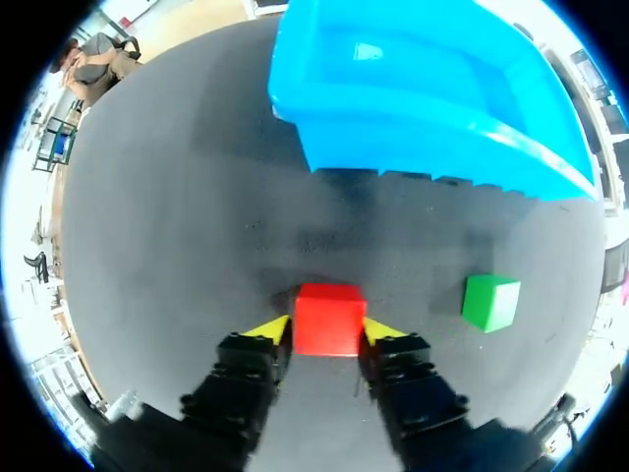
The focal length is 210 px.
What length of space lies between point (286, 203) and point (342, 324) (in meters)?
0.07

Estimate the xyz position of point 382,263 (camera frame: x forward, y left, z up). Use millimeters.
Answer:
(111, -32, -12)

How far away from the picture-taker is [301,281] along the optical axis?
0.367 ft

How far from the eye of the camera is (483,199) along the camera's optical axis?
11.0 centimetres

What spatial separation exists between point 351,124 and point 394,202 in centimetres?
6.6

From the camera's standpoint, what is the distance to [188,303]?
111 mm

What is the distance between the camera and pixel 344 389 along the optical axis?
0.11m

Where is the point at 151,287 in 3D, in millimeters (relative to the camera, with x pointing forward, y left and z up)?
(111, 127, -35)

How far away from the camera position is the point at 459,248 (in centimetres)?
11.1

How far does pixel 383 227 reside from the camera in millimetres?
111

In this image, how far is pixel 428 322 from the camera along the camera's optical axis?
112mm

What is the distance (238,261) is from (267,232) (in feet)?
0.08

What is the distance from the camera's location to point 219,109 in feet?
0.36

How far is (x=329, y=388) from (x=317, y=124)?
0.479ft

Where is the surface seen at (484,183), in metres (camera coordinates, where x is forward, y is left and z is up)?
(0.106, -0.109, 0.039)

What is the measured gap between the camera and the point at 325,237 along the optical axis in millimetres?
111

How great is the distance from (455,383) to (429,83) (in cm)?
23.4

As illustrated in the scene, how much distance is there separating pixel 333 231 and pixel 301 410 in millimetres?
131
